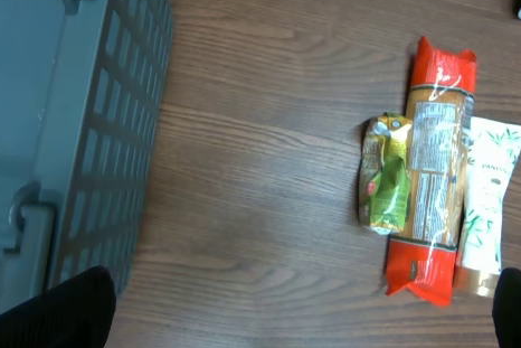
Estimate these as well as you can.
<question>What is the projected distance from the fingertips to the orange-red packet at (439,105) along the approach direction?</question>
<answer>The orange-red packet at (439,105): 13.1 inches.</answer>
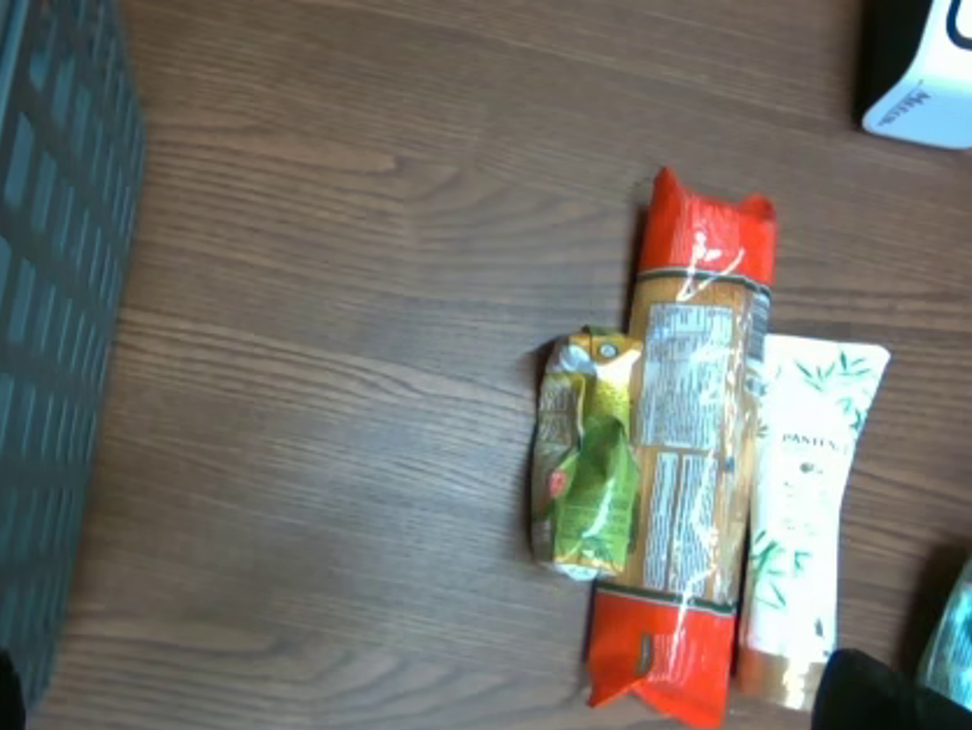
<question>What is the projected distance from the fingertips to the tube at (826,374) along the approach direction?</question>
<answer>The tube at (826,374): 13.3 inches.</answer>
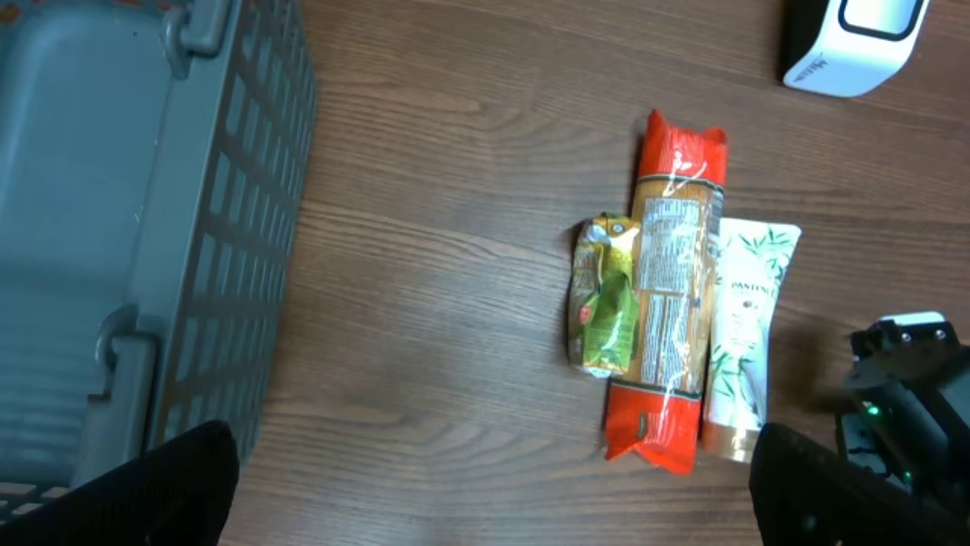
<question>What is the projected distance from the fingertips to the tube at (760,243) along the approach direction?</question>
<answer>The tube at (760,243): 13.3 inches.</answer>
